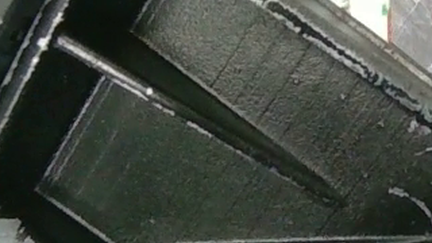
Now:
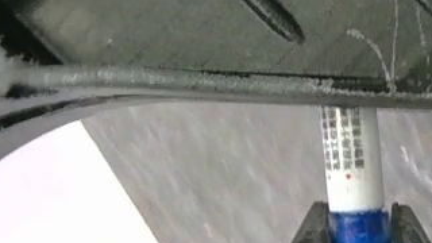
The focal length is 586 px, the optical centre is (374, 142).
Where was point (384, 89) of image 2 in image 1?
moved
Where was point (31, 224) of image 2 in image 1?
out of view
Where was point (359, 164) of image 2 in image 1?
moved
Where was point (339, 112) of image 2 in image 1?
moved
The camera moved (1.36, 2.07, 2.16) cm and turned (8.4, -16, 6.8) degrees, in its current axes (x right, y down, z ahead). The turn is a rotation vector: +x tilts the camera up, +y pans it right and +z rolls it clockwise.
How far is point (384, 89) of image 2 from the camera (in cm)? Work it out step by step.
In image 1: it moved, so can't triangulate
Depth by eye ~ 10.4 cm
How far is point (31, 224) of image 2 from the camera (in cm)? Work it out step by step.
In image 1: out of view, so can't triangulate
Depth by eye ~ 62.3 cm
